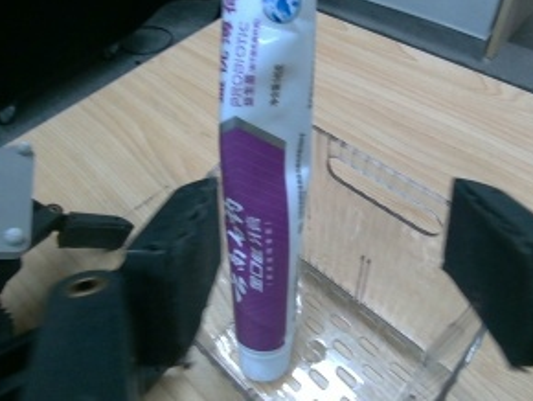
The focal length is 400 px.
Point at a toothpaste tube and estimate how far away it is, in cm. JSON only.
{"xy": [267, 188], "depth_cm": 15.8}
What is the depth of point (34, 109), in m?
1.29
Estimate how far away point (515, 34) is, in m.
1.38
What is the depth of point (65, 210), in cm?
29.3
